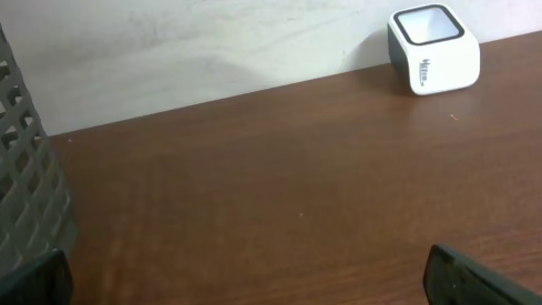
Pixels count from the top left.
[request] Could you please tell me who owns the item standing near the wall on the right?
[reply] I'm afraid I can't tell who owns it from the photo.
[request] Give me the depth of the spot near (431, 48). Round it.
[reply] The depth is 0.47 m.
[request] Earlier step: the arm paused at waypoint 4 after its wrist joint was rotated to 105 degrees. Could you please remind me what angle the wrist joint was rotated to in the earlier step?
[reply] The wrist joint was rotated to 105 degrees.
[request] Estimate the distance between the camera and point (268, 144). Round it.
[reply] Roughly 0.48 m from the viewpoint.
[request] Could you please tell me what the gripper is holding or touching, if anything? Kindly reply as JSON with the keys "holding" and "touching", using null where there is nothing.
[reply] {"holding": null, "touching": null}
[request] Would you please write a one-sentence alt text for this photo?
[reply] A brown tabletop against a pale wall, with a white device with a dark-rimmed top at the back and part of a grey lattice-sided container on the left.
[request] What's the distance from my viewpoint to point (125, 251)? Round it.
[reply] The camera is 0.36 m from point (125, 251).
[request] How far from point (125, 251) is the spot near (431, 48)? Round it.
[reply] Close to 0.44 m.
